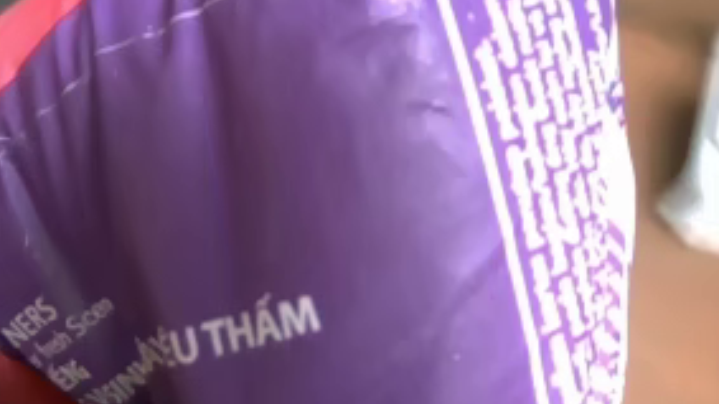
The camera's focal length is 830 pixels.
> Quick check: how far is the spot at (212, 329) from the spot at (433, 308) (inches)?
0.8 inches.
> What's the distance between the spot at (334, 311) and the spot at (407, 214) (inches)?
0.4 inches.
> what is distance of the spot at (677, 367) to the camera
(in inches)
21.8 inches.
